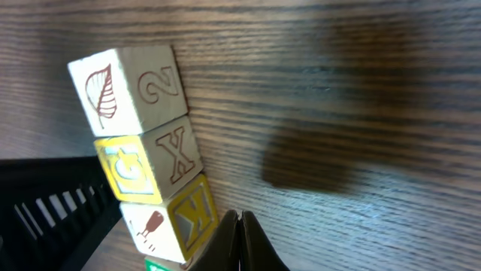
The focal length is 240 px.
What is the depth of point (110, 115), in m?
0.092
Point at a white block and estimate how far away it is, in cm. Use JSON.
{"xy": [125, 78], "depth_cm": 8.3}
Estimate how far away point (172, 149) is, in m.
0.102
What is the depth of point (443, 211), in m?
0.081
